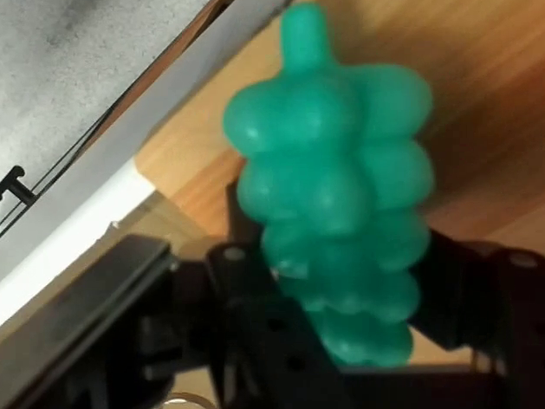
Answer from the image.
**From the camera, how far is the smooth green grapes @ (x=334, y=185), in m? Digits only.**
0.125

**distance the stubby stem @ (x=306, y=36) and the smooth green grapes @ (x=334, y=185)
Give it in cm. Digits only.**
3.2

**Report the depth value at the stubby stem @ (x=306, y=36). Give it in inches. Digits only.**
5.3

